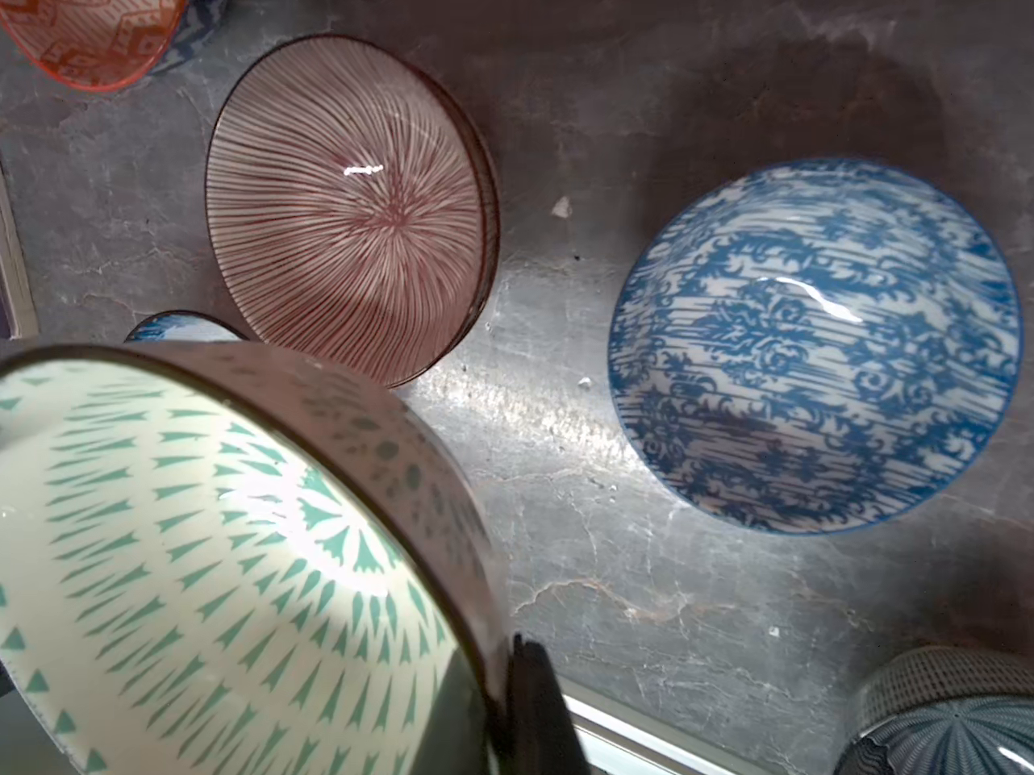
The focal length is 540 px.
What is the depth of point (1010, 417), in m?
0.212
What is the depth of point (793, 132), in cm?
20.7
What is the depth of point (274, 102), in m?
0.200
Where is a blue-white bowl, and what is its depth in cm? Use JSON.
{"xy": [816, 331], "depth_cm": 21.4}
